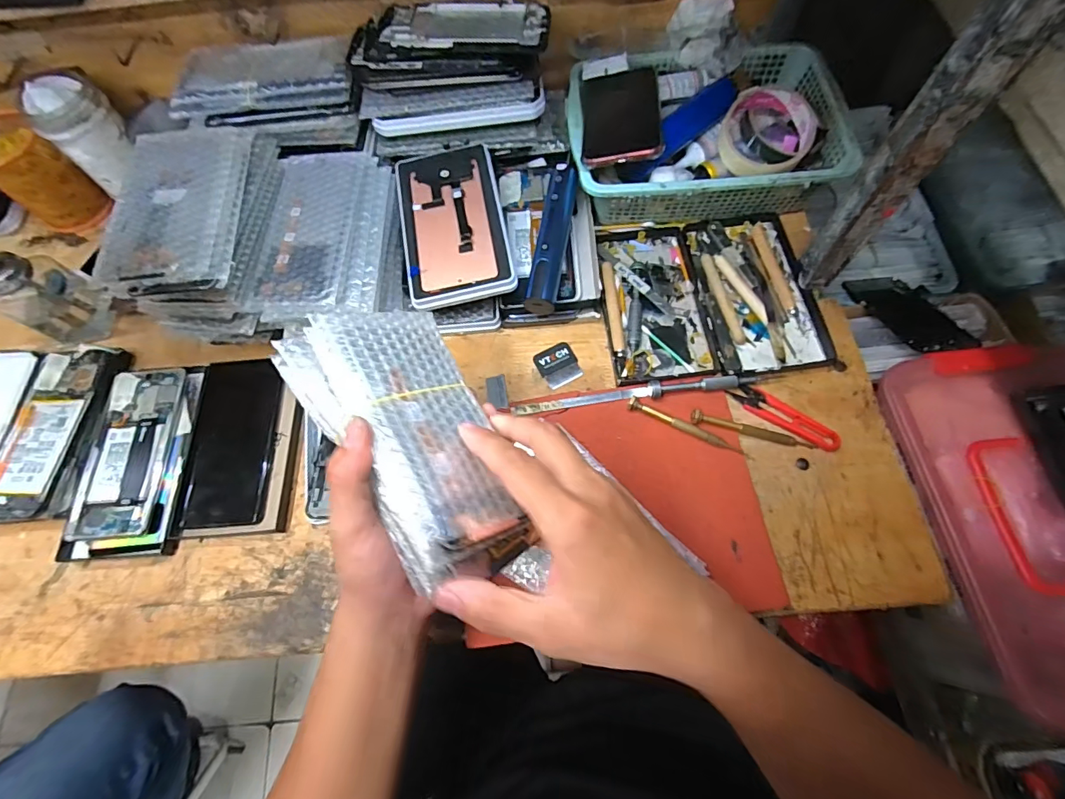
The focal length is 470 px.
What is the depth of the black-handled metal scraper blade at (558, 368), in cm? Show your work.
Edge pixels: (548, 348), (567, 384)
Actual size across the view ≈ 4.1 cm
Apparent size = √((567 − 548)² + (384 − 348)²) = 41 px
Distance = focal length × actual size ÷ apparent size = 470 × 4.1 ÷ 41 = 47.0 cm
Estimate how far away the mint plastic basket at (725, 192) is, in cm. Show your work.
Edge pixels: (569, 145), (849, 118)
Actual size across the view ≈ 29.4 cm
Apparent size = √((849 − 569)² + (145 − 118)²) = 281 px
Distance = focal length × actual size ÷ apparent size = 470 × 29.4 ÷ 281 = 49.2 cm
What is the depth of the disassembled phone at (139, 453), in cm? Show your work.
Edge pixels: (143, 370), (112, 557)
Actual size across the view ≈ 17.9 cm
Apparent size = √((143 − 112)² + (557 − 370)²) = 190 px
Distance = focal length × actual size ÷ apparent size = 470 × 17.9 ÷ 190 = 44.3 cm
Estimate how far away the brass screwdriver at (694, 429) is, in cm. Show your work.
Edge pixels: (627, 402), (743, 451)
Actual size across the view ≈ 11.3 cm
Apparent size = √((743 − 627)² + (451 − 402)²) = 126 px
Distance = focal length × actual size ÷ apparent size = 470 × 11.3 ÷ 126 = 42.2 cm
